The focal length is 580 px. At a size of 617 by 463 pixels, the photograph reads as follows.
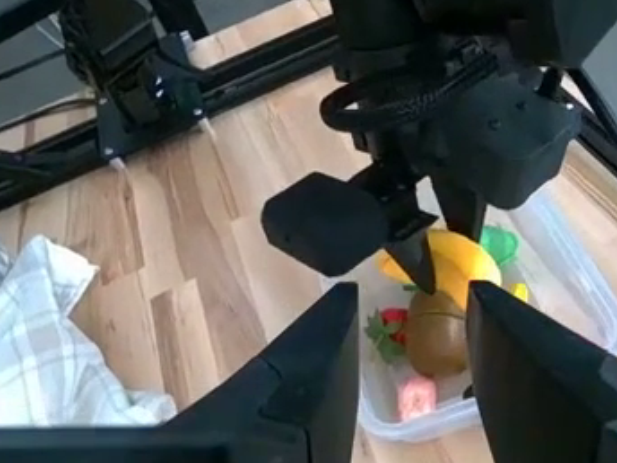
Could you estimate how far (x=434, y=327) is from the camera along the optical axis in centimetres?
37.7

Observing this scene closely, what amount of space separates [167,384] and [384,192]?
270 mm

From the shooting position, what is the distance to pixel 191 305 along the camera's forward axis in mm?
517

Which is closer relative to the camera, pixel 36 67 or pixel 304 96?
pixel 304 96

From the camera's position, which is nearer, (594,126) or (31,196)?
(594,126)

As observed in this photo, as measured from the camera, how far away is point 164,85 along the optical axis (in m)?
0.670

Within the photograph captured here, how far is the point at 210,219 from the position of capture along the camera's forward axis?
576 millimetres

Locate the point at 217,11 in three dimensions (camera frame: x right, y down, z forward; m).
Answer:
(-0.396, -0.980, 2.593)

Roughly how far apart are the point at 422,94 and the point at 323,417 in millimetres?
224

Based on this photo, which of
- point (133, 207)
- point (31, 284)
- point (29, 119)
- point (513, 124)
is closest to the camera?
point (513, 124)

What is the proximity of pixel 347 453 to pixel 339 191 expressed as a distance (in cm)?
20.7

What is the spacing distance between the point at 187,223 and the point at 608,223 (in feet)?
1.255

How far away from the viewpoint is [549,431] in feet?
0.223

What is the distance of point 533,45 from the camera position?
23.9 cm

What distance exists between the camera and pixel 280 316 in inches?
18.93

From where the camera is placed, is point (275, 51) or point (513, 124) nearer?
point (513, 124)

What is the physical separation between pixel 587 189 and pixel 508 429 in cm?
43.7

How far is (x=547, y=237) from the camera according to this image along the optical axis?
44.8 centimetres

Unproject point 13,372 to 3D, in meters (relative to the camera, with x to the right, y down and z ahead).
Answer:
(-0.207, 0.099, 0.436)

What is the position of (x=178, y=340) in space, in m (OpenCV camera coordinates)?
(-0.105, 0.089, 0.497)

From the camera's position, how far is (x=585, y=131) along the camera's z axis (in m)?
0.488

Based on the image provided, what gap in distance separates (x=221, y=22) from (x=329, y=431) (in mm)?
2610

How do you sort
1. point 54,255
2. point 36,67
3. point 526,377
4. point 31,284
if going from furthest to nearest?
point 36,67, point 54,255, point 31,284, point 526,377
